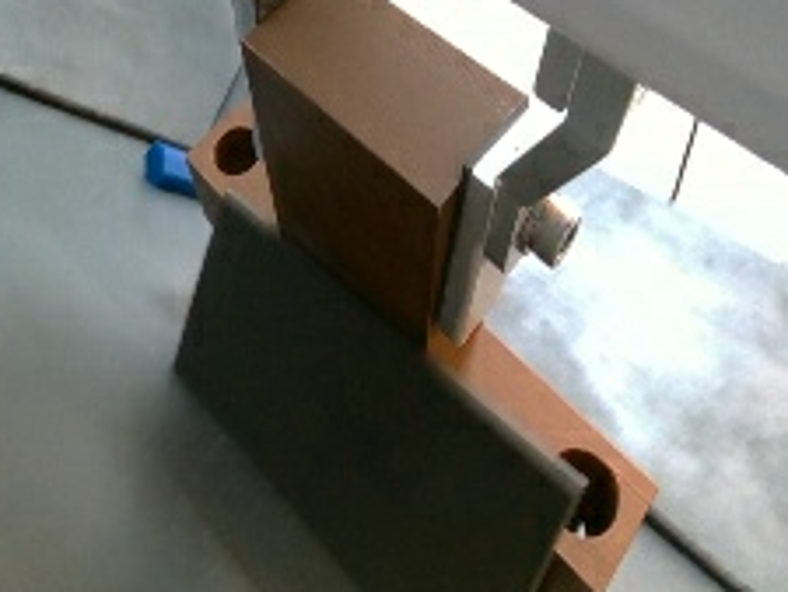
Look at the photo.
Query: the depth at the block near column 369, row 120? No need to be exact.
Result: Maybe 11 centimeters.
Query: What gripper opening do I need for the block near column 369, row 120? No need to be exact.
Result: I'd say 6 centimeters.
